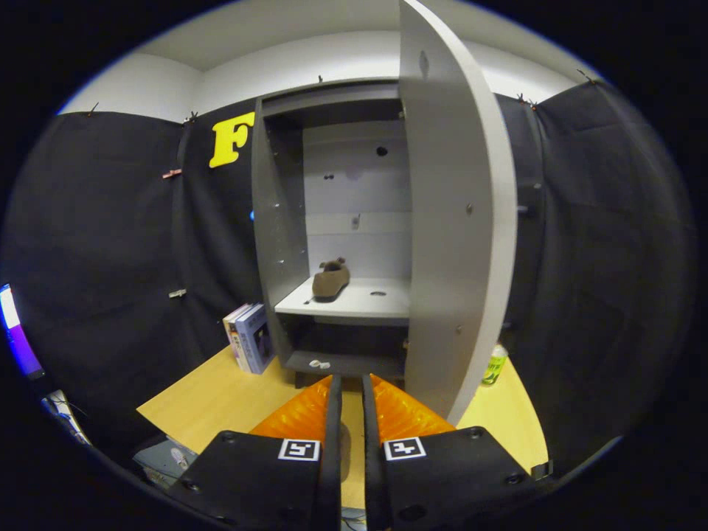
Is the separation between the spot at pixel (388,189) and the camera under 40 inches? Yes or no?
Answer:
Yes.
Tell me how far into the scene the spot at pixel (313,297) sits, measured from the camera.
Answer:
23.9 inches.
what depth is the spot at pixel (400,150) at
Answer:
25.4 inches.
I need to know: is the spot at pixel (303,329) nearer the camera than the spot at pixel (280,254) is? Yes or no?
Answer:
No.
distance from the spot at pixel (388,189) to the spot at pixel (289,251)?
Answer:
14.1 inches.
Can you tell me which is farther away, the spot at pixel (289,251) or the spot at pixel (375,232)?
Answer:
The spot at pixel (375,232).
